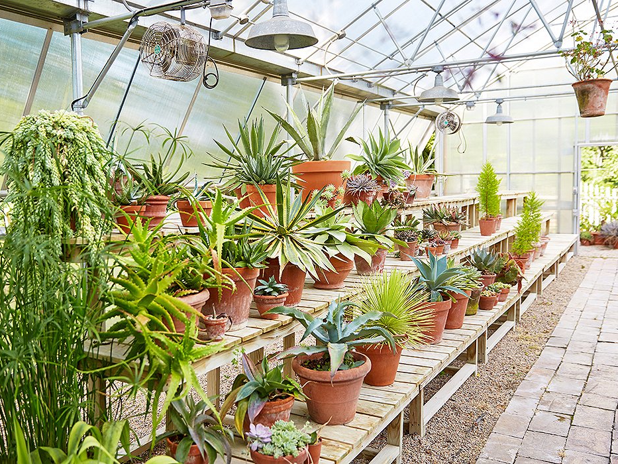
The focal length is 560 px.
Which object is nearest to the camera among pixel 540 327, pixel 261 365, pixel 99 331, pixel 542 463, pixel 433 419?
pixel 99 331

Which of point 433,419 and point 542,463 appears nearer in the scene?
point 542,463

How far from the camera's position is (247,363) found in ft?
7.24

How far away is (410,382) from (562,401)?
1518 millimetres

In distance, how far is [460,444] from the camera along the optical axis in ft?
10.5

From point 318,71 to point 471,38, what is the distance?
11.4 ft

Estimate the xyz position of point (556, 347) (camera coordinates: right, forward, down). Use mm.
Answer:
(2195, 4985, 1024)

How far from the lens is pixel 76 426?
4.87 feet

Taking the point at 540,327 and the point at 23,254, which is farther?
the point at 540,327

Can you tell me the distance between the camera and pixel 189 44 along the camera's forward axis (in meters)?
3.73

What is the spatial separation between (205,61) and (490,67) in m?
8.27

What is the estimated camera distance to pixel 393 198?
3.72 metres

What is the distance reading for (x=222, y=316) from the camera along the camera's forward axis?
2.03 meters

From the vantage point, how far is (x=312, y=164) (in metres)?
3.22

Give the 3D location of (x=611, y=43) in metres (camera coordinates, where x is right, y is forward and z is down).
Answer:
(2.53, 4.72, -1.58)

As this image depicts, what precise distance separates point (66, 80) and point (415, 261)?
3.22 metres

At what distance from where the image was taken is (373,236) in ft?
9.92

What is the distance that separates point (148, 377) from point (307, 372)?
0.90 m

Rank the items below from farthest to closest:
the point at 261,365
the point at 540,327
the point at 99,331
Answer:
the point at 540,327, the point at 261,365, the point at 99,331

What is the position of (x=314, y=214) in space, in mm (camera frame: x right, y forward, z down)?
(32, 3055, -96)

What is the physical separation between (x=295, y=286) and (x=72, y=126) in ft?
3.98

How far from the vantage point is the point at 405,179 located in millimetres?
4194

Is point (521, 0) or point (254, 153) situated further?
point (521, 0)
